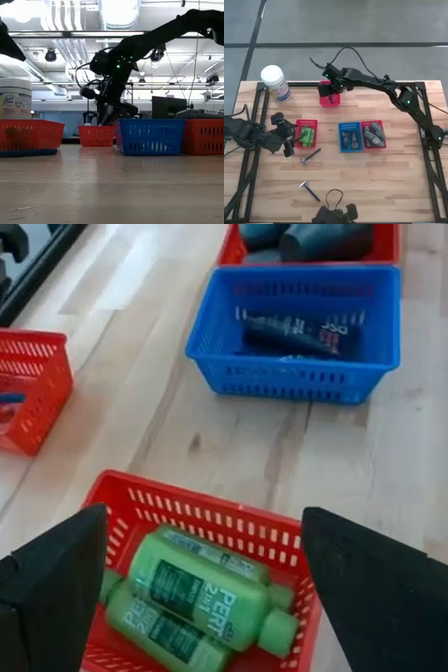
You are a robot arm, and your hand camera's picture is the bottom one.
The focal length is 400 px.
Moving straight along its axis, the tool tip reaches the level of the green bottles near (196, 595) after 3 in.
